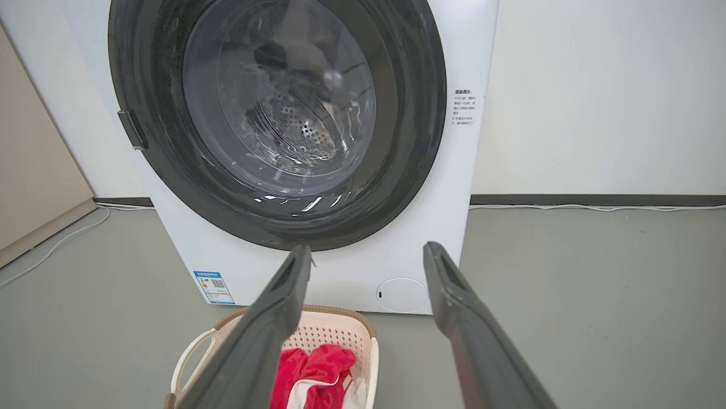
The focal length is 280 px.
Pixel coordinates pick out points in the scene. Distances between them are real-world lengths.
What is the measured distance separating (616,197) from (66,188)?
2.27 m

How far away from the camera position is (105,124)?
1.09 m

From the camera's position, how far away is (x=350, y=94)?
1.481ft

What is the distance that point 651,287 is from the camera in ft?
2.20

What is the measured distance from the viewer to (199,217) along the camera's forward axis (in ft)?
1.88

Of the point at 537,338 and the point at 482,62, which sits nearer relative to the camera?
the point at 482,62

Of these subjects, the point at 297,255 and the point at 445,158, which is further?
the point at 445,158

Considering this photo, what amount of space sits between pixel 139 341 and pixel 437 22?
92.6cm

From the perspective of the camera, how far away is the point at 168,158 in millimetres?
483

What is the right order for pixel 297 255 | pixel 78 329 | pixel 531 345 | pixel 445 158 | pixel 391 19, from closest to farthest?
pixel 297 255 < pixel 391 19 < pixel 445 158 < pixel 531 345 < pixel 78 329

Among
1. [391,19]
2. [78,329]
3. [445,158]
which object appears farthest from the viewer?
[78,329]

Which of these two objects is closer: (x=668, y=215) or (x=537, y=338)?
(x=537, y=338)

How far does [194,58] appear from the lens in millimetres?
427

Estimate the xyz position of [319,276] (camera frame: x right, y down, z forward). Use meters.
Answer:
(-0.099, 0.113, 0.625)

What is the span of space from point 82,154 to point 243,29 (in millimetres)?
1317

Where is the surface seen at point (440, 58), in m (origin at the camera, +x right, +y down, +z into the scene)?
(0.100, -0.217, 0.360)

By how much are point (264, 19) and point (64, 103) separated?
1.25 meters

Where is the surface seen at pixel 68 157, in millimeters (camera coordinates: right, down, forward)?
(-1300, -302, 1174)

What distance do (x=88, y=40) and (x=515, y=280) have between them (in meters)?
0.98

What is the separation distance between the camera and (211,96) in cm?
47.1

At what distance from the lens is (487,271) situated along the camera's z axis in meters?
0.78

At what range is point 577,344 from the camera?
22.47 inches

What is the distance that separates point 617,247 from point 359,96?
0.88 metres
